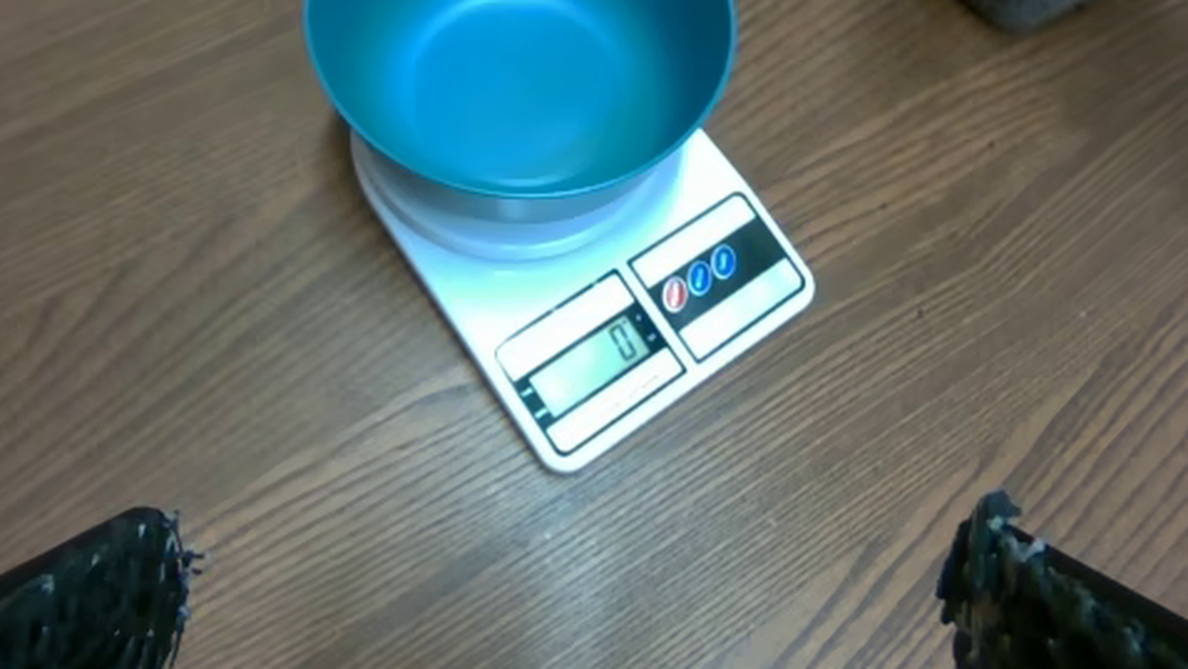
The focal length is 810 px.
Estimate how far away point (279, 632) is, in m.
0.317
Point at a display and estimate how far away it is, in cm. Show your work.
Pixel: (610, 351)
Edge pixels: (542, 397), (637, 334)
Size in the image = √((637 - 542)² + (397 - 334)²) = 114 px
Physical size ≈ 5.0 cm
Depth = focal length · physical size / size in the image = 810 · 5.0 / 114 = 35.5 cm
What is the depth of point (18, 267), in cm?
35.9
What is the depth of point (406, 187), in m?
0.326
